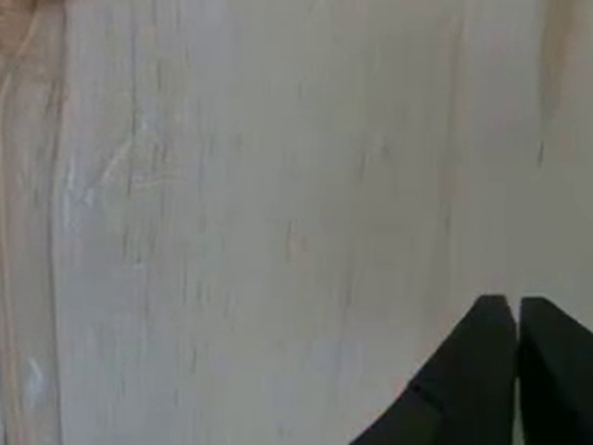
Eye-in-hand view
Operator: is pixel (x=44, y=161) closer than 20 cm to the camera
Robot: Yes
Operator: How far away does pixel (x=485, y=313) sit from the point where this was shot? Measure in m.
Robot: 0.095
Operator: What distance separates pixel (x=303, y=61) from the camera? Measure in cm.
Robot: 13.3
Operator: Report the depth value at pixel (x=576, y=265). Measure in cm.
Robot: 13.1
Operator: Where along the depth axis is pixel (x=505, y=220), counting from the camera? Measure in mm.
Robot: 132
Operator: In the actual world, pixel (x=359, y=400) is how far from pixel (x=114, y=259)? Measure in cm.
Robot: 5.5
